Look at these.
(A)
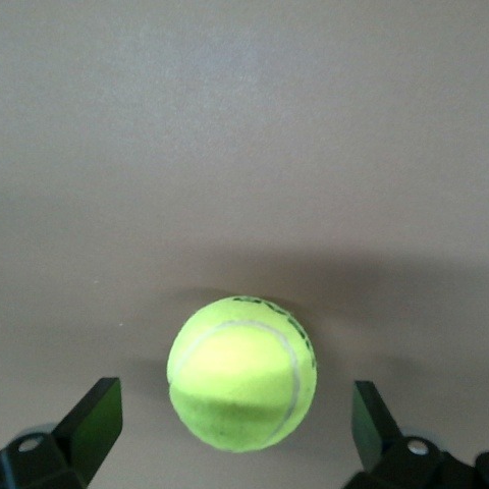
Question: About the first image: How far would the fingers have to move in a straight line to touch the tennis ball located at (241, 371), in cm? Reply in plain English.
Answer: 0.9 centimetres from the fingertips.

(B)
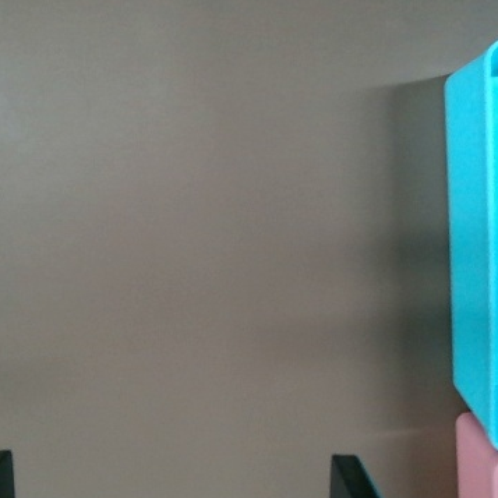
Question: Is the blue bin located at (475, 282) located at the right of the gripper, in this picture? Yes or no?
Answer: Yes.

